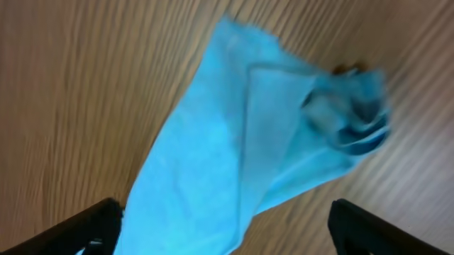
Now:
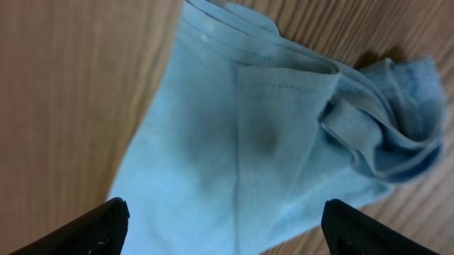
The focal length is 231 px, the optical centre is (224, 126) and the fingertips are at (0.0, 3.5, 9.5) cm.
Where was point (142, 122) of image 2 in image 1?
[177, 104]
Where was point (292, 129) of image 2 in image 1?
[283, 115]
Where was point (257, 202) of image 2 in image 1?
[255, 173]
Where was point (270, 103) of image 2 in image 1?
[270, 92]
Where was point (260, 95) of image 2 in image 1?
[264, 86]
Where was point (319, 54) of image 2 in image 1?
[307, 63]
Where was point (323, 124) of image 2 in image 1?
[304, 111]
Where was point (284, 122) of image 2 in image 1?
[278, 109]
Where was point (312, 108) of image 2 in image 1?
[296, 99]
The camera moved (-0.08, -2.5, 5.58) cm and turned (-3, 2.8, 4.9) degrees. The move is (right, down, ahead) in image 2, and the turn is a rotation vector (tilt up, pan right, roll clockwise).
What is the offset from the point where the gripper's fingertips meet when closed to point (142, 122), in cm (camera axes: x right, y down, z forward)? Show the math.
Same point in image 1: (177, 104)
Lens distortion: small
Without the rotation = (177, 104) rotated by (3, -2.8, -4.9) degrees = (163, 96)
Disparity in y = 96 - 122 = -26 px
Pixels from centre = 96 - 126 = -30 px
Depth = (focal length × move down - pixels from centre × move ahead) / disparity = (231 × (-2.5) - (-30) × 5.58) / (-26) = (-577.5 - (-167.4)) / (-26) = -410.1 / (-26) = 15.8 cm
Right of the camera = (x - centre x) × depth / focal length = (142 - 224) × 15.8 / 231 = -5.6 cm
Down from the camera = (y - centre y) × depth / focal length = (122 - 126) × 15.8 / 231 = -0.3 cm
From the fingertips = (right, down, depth) - fingertips = (-5.6, -0.3, 15.8) - (0.0, 3.5, 9.5) = (-5.6, -3.8, 6.3) cm
Between the fingers? no
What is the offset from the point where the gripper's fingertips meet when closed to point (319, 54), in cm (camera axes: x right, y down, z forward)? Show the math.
Same point in image 1: (307, 63)
Lens distortion: small
Without the rotation = (307, 63) rotated by (3, -2.8, -4.9) degrees = (290, 44)
Disparity in x = 290 - 319 = -29 px
Pixels from centre = 290 - 224 = 66 px
Depth = (focal length × move right - pixels from centre × move ahead) / disparity = (231 × (-0.08) - 66 × 5.58) / (-29) = (-18.48 - 368.28) / (-29) = -386.76 / (-29) = 13.3 cm
Right of the camera = (x - centre x) × depth / focal length = (319 - 224) × 13.3 / 231 = 5.5 cm
Down from the camera = (y - centre y) × depth / focal length = (54 - 126) × 13.3 / 231 = -4.1 cm
From the fingertips = (right, down, depth) - fingertips = (5.5, -4.1, 13.3) - (0.0, 3.5, 9.5) = (5.5, -7.6, 3.8) cm
Between the fingers? no
